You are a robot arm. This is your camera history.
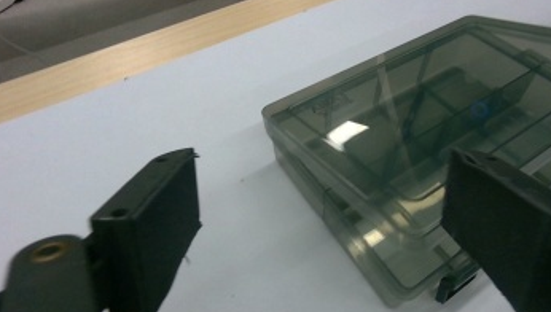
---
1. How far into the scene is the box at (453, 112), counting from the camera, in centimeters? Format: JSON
{"estimate_cm": 24.8}
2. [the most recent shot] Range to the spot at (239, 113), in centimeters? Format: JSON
{"estimate_cm": 28.7}
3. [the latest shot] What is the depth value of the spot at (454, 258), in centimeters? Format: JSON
{"estimate_cm": 16.9}
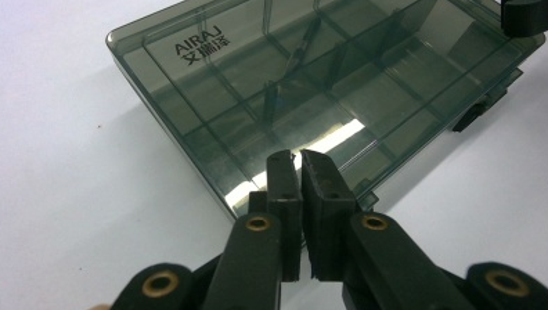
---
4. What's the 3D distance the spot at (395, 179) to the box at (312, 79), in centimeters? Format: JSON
{"estimate_cm": 7.8}
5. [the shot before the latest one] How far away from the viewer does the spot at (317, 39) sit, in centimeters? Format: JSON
{"estimate_cm": 34.5}
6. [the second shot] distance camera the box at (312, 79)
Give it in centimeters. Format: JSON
{"estimate_cm": 19.0}
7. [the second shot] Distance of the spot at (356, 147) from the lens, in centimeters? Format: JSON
{"estimate_cm": 17.3}
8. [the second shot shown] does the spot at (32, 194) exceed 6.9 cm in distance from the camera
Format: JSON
{"estimate": true}
